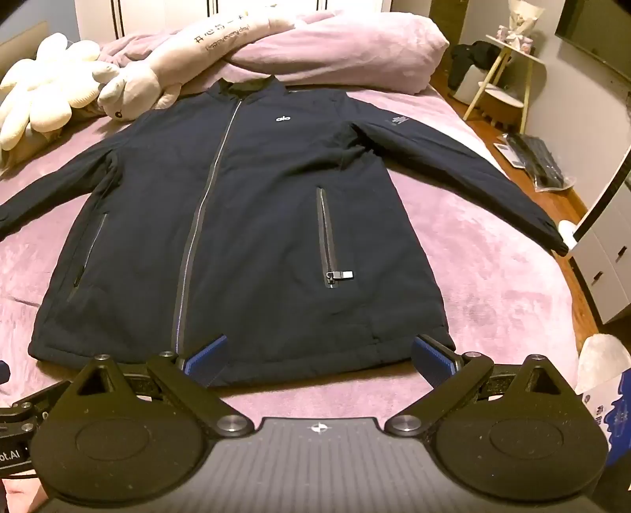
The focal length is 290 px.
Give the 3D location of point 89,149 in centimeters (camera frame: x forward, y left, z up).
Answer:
(48.8, 52.8, 26.7)

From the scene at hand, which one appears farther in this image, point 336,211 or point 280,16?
point 280,16

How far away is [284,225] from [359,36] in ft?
2.109

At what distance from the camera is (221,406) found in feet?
0.203

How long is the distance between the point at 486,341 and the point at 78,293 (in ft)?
1.671

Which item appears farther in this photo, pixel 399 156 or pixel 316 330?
pixel 399 156

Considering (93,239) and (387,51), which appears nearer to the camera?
(93,239)

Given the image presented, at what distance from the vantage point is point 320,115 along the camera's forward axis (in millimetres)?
533

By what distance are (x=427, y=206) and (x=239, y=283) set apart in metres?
0.285

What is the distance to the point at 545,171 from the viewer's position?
134.6cm

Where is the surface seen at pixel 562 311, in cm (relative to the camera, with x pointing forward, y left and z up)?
(31.3, -34.7, -6.5)

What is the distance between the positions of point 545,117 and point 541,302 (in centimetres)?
199.5

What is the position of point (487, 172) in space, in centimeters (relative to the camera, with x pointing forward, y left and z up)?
(46.3, -30.8, 17.1)

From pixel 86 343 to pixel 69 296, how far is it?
0.278ft

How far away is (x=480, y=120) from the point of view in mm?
1890

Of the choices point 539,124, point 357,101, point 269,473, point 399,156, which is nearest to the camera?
point 269,473

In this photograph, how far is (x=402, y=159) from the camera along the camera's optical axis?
0.453 meters

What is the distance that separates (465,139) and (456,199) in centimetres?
27.9

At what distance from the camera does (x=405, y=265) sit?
331 mm

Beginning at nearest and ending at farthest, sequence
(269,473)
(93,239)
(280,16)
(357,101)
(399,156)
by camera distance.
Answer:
(269,473)
(93,239)
(399,156)
(357,101)
(280,16)

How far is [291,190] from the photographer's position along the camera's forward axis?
0.396 m

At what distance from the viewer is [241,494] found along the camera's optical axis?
3.7 centimetres

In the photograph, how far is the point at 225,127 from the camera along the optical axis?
0.536 m
